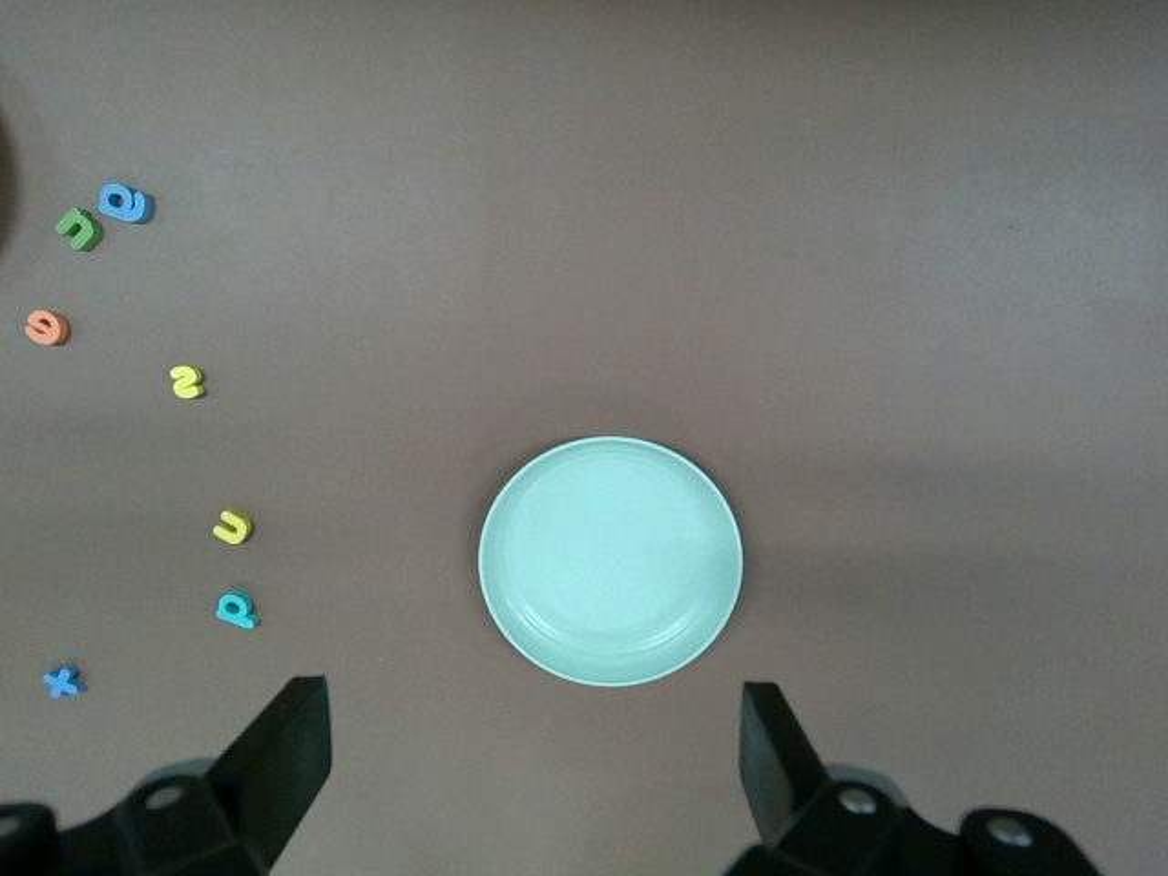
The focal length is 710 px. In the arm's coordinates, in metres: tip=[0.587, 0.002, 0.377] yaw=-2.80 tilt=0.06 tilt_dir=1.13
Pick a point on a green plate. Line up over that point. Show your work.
Green plate: pixel (608, 559)
Where the gripper would land: (590, 443)
Gap right in the picture ≈ 0.012 m
Gap up in the picture ≈ -0.094 m
Picture right, in the arm's axes = (cos(yaw), sin(yaw)) = (cos(-2.80), sin(-2.80)) = (-0.942, -0.335)
Picture up, in the arm's axes = (-sin(yaw), cos(yaw)) = (0.335, -0.942)
Move = gap right × picture right + gap up × picture up = 0.012 × (-0.942, -0.335) + (-0.094) × (0.335, -0.942) = (-0.043, 0.085) m
Target = tip + move = (0.587, 0.002) + (-0.043, 0.085) = (0.544, 0.087) m
Length of the move = √((-0.043)² + 0.085²) = 0.095 m
Already lined up (within 0.02 m)? 0.095 ≥ 0.02, so no
